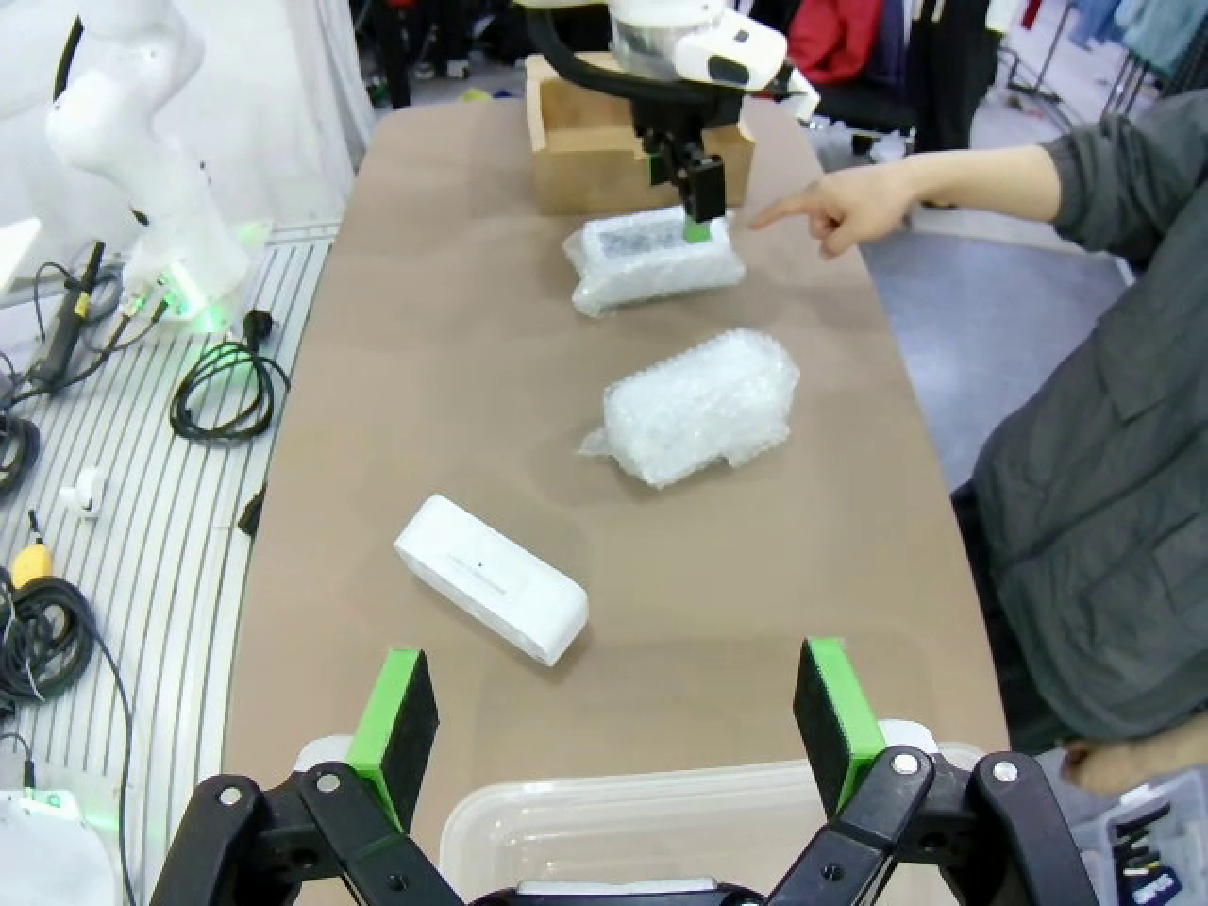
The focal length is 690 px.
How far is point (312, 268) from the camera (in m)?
0.89
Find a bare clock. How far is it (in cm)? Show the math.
Position in the image: (493, 580)
Opposite edges: (409, 519), (576, 636)
Size in pixels = sqrt((576 - 409)**2 + (636 - 519)**2) = 204 px
Real size ~ 13.9 cm
Distance from the camera = focal length * real size / size in pixels = 690 * 13.9 / 204 = 47.0 cm
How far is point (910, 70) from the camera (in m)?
1.94
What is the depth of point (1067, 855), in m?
0.07
